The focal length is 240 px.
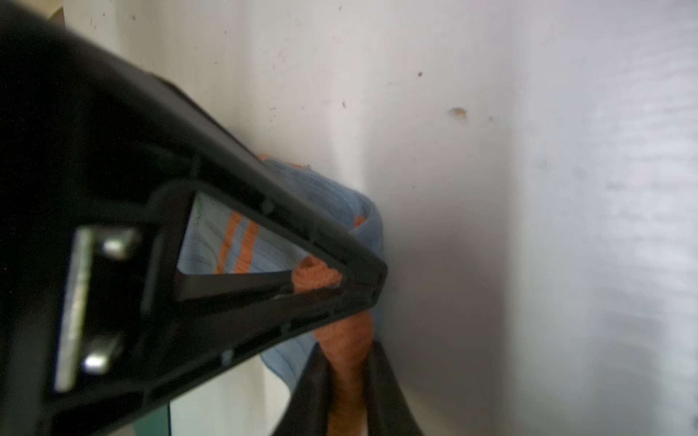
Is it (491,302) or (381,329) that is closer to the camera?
(491,302)

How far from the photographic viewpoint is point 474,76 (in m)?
0.069

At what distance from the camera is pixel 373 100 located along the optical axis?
0.288 feet

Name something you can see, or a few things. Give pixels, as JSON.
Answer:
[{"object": "grey-blue sock", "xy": [328, 193]}]

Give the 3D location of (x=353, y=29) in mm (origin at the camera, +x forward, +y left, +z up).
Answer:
(90, -2, 65)

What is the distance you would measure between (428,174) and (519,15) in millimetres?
43

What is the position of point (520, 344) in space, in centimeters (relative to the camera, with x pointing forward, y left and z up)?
(6.9, -4.9, -3.4)

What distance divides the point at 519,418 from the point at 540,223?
0.054 m

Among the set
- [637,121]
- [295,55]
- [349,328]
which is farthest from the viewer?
[295,55]

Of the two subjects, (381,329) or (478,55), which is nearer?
(478,55)

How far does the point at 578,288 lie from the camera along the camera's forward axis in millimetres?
60

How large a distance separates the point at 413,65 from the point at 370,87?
0.052 ft

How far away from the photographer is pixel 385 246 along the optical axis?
9.1 cm

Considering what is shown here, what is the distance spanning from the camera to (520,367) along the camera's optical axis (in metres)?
0.069

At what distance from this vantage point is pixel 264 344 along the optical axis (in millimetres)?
62

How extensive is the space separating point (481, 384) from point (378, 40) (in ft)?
0.366

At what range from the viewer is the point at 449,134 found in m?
0.074

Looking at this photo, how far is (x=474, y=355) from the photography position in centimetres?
7.6
